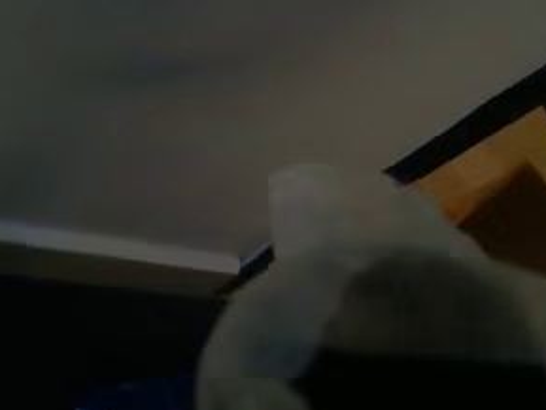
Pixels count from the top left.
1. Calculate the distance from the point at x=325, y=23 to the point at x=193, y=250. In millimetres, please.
Close to 343 millimetres.
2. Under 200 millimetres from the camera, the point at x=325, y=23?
No.
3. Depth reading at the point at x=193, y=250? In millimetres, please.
Somewhere near 698 millimetres.
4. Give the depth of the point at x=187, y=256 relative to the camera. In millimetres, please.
It's about 700 millimetres away.
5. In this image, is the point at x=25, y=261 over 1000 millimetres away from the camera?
No.
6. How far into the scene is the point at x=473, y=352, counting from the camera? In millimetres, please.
Approximately 85 millimetres.
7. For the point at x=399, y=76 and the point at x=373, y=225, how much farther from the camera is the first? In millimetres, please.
It's 351 millimetres deeper.
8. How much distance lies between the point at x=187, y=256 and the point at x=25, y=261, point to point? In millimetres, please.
I get 142 millimetres.
